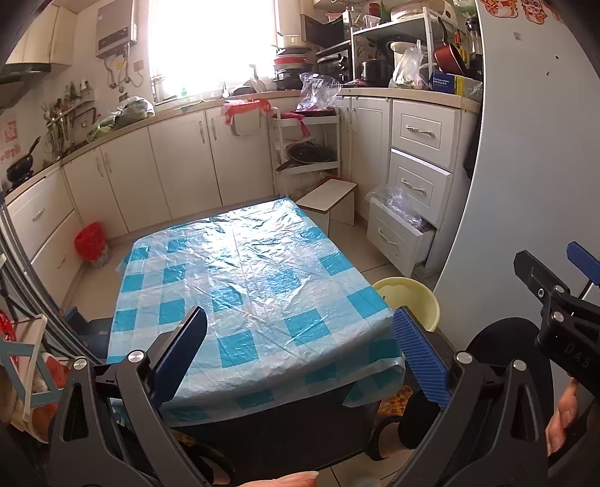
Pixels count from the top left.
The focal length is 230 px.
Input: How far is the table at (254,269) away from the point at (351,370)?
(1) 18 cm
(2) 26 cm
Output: 2
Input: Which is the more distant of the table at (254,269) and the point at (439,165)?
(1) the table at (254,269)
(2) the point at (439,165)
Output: 2
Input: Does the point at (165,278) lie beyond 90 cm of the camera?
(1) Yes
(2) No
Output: 2
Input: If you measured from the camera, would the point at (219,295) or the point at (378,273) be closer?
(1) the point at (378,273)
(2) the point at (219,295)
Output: 2
